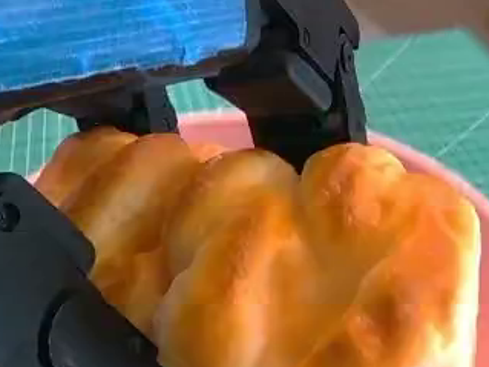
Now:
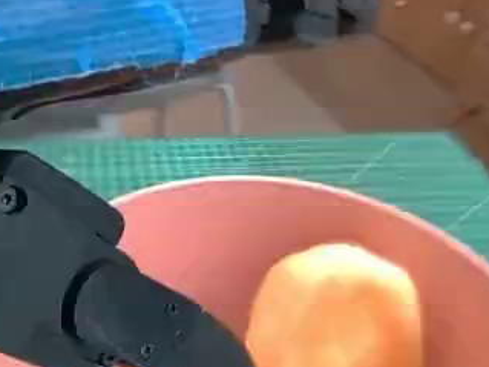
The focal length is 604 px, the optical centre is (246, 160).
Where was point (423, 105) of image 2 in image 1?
out of view
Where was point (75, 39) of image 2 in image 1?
on the gripper
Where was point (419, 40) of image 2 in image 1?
out of view
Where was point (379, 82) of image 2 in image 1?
out of view
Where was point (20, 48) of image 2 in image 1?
on the gripper
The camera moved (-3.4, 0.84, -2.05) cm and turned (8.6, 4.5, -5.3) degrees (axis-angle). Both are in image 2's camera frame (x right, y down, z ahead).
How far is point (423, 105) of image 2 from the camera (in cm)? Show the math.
Match in image 1: out of view, so can't triangulate
Estimated depth ≈ 212.7 cm
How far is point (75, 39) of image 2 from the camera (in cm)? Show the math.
Match in image 1: it moves with the camera, so can't triangulate
Estimated depth ≈ 6.8 cm
